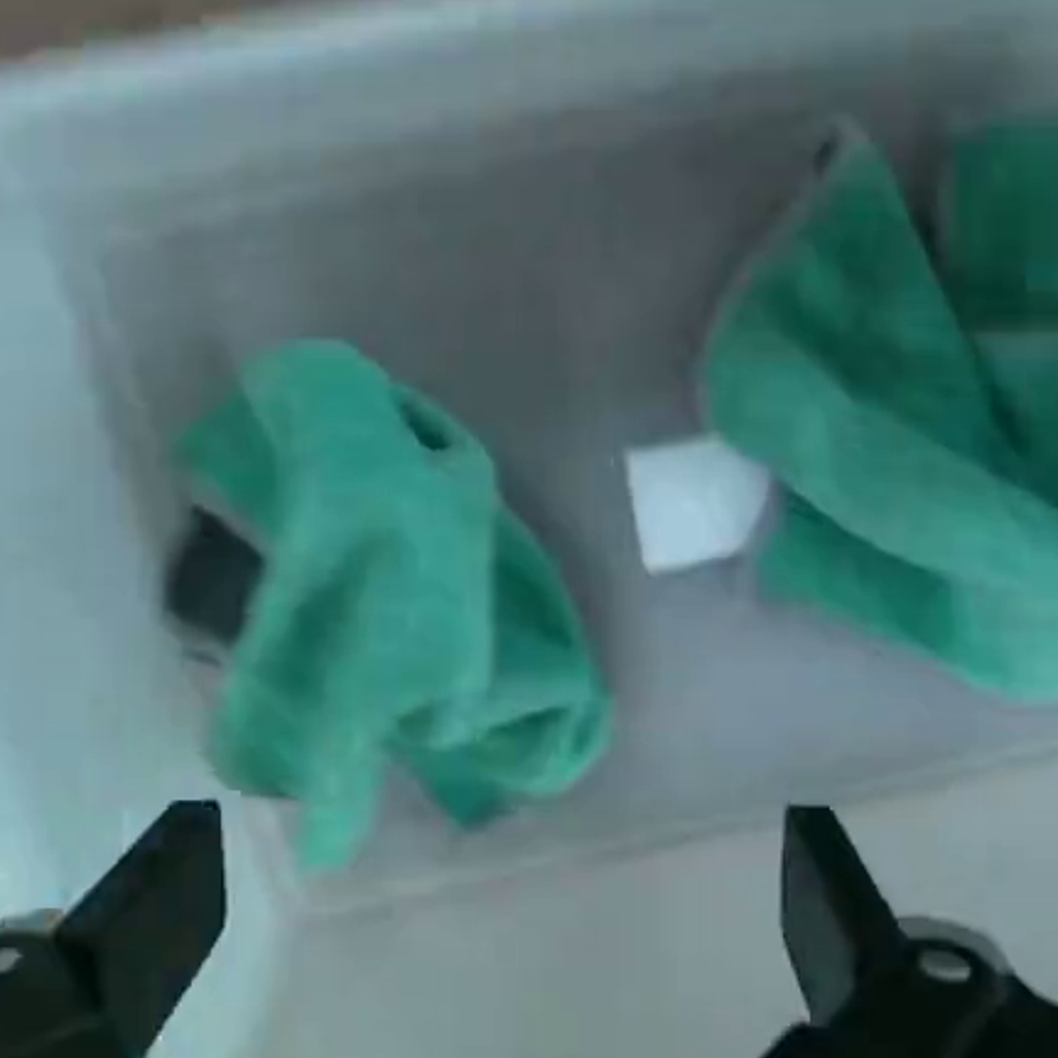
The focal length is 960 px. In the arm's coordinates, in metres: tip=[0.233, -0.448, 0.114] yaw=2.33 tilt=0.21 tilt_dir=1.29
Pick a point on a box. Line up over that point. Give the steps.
Box: pixel (580, 877)
Where the gripper would land: (497, 646)
Offset right in the picture ≈ 0.025 m
Offset up in the picture ≈ -0.103 m
Picture right, in the arm's axes = (cos(yaw), sin(yaw)) = (cos(2.33), sin(2.33)) = (-0.688, 0.725)
Picture up, in the arm's axes = (-sin(yaw), cos(yaw)) = (-0.725, -0.688)
Move = offset right × picture right + offset up × picture up = 0.025 × (-0.688, 0.725) + (-0.103) × (-0.725, -0.688) = (0.057, 0.089) m
Target = tip + move = (0.233, -0.448) + (0.057, 0.089) = (0.290, -0.359) m
Length of the move = √(0.057² + 0.089²) = 0.106 m
Lined up already (within 0.02 m)? 0.106 ≥ 0.02, so no
